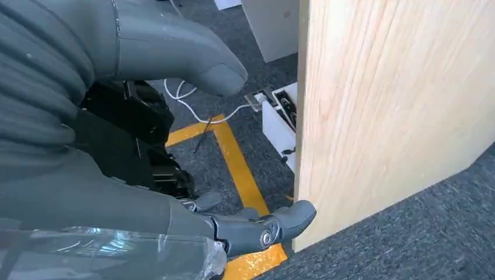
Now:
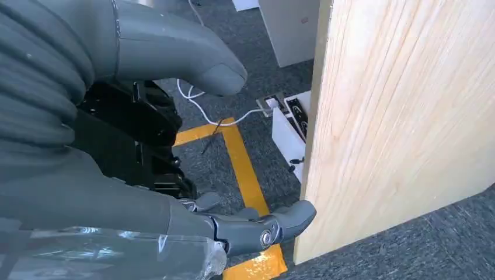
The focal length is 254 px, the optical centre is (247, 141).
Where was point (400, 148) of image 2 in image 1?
[386, 126]
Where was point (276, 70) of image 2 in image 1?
[262, 66]
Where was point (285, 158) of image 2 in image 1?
[277, 150]
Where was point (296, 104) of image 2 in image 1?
[284, 96]
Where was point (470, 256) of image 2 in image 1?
[459, 230]
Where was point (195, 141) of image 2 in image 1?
[187, 140]
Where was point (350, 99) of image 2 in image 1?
[335, 78]
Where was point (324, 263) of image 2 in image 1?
[323, 248]
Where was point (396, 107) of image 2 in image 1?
[379, 84]
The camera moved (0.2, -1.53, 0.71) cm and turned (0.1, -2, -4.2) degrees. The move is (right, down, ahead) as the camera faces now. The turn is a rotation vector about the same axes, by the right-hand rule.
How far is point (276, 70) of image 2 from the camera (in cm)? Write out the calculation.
Match in image 1: (262, 66)
Lens distortion: small
With the camera's turn undone = (262, 66) rotated by (-0.1, 2, 4.2) degrees = (276, 68)
Parallax in y = 68 − 70 = -2 px, too small to triangulate
Depth ≈ 114.8 cm
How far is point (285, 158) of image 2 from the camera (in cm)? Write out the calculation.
Match in image 1: (277, 150)
Lens distortion: small
With the camera's turn undone = (277, 150) rotated by (-0.1, 2, 4.2) degrees = (285, 153)
Parallax in y = 153 − 158 = -5 px, too small to triangulate
Depth ≈ 84.1 cm
